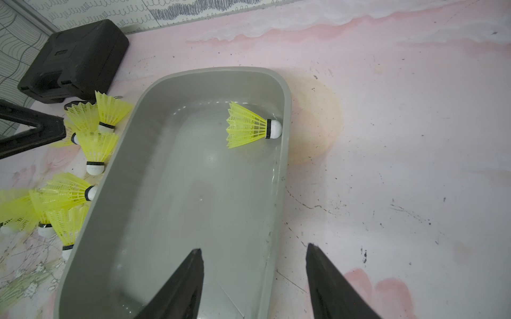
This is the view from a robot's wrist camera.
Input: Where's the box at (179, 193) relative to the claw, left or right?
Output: Easy: left.
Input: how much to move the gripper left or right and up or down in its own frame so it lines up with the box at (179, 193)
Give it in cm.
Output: Go 11.9 cm left and 8.8 cm down.
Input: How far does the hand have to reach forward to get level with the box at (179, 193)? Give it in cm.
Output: Around 16.5 cm to go.
